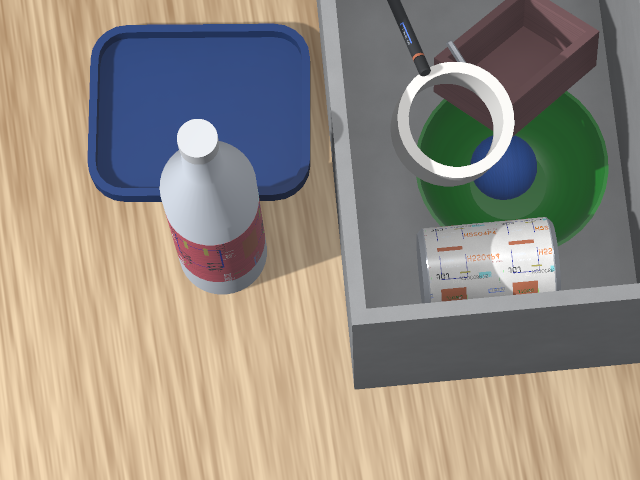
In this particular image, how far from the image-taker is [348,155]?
1761mm

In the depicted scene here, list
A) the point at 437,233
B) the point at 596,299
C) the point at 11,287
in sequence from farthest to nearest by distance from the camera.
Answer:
the point at 11,287 > the point at 437,233 > the point at 596,299

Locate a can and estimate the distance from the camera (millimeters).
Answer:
(488, 260), 1829 millimeters

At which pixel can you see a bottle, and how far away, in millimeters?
(213, 211), 1763 millimeters

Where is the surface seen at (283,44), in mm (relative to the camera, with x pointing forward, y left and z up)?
(2020, 32, 172)

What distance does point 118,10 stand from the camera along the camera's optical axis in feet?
6.680

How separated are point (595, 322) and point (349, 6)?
1.349 ft

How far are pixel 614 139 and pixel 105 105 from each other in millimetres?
445

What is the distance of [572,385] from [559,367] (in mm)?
21

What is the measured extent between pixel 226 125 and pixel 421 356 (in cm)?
29.9

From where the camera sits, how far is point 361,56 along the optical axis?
6.612 feet

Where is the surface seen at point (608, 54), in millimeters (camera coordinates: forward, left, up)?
(1996, -251, 161)

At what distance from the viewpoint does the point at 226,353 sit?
1.945 meters

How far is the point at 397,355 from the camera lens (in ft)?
6.002

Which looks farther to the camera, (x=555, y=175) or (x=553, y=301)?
(x=555, y=175)

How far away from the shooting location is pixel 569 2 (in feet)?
6.645

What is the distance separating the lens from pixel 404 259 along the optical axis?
77.24 inches

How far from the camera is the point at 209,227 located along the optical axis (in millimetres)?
1777
